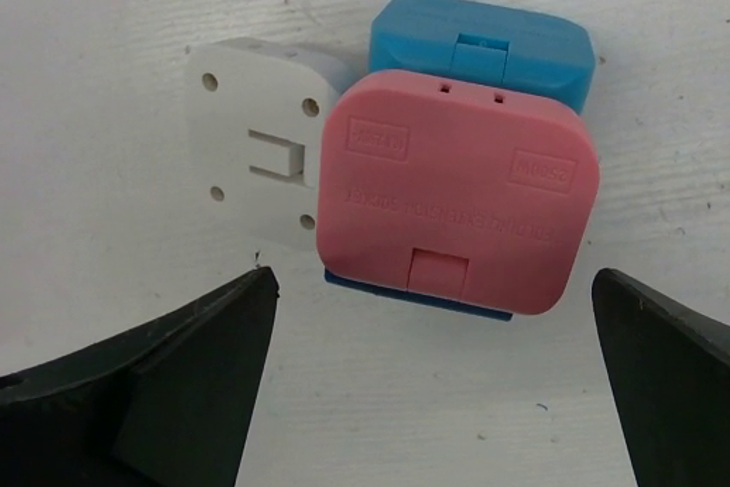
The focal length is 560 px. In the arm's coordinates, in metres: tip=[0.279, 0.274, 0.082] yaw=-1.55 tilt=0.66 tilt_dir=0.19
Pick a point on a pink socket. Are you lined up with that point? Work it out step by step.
Pink socket: pixel (458, 194)
Spot straight below the gripper: (434, 284)
Gap right in the picture ≈ 0.008 m
Gap up in the picture ≈ 0.028 m
Picture right, in the arm's axes = (cos(yaw), sin(yaw)) = (cos(-1.55), sin(-1.55)) = (0.021, -1.000)
Picture up, in the arm's axes = (-sin(yaw), cos(yaw)) = (1.000, 0.021)
Move = gap right · picture right + gap up · picture up = 0.008 · (0.021, -1.000) + 0.028 · (1.000, 0.021) = (0.028, -0.007) m
Target = tip + move = (0.279, 0.274) + (0.028, -0.007) = (0.307, 0.267) m
Length of the move = √(0.028² + (-0.007)²) = 0.029 m
Lined up (within 0.02 m)? 0.029 ≥ 0.02, so no
